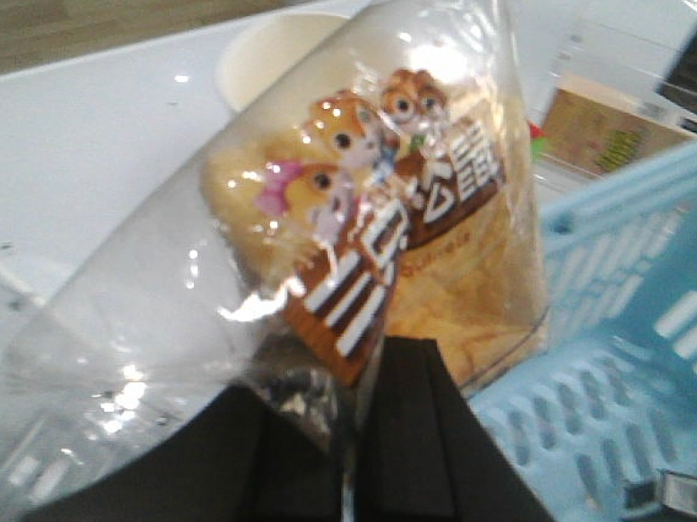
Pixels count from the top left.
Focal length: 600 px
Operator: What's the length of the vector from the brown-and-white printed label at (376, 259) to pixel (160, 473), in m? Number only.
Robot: 0.050
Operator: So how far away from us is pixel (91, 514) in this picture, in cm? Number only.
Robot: 6.6
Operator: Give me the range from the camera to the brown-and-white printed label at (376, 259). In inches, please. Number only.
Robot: 4.2
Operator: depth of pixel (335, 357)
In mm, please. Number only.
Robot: 97
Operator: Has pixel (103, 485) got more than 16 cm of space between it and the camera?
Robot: No.
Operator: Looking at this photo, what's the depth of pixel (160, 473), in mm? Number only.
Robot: 73
